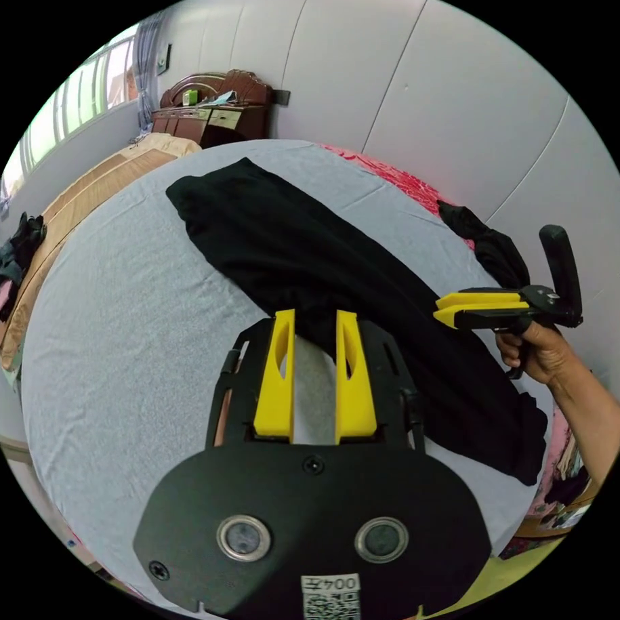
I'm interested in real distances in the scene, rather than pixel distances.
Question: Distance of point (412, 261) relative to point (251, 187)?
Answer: 32.6 cm

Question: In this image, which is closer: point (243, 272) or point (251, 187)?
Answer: point (243, 272)

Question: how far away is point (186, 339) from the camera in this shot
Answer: 18.5 cm

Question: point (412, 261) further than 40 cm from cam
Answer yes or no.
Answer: no

